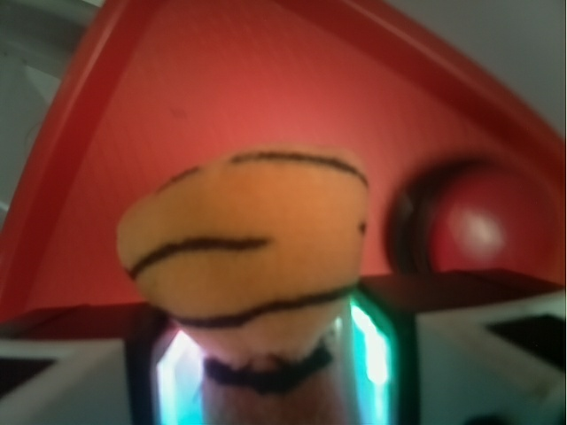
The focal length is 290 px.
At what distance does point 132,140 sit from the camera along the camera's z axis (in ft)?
0.49

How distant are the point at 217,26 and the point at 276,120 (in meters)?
0.06

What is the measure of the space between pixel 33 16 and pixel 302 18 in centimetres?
15.3

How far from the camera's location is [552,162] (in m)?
0.16

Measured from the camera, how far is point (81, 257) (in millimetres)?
154

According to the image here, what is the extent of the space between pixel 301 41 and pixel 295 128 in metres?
0.05

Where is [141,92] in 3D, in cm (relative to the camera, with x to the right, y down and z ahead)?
(-6.6, -6.4, 14.7)

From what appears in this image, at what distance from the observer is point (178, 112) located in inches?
5.89

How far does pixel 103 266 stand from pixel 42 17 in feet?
0.48

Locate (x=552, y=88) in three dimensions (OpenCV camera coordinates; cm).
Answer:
(17.5, -7.9, 15.7)

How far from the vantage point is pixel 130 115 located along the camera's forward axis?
5.83 inches

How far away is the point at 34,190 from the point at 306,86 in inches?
5.86

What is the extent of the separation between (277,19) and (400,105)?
0.265ft

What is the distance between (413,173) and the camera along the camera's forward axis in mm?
162

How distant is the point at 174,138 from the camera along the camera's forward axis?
151 millimetres

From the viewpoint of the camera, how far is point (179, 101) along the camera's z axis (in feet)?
0.49

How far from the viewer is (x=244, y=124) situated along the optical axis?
0.504ft

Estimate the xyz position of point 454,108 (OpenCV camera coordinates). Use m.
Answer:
(0.105, -0.062, 0.160)
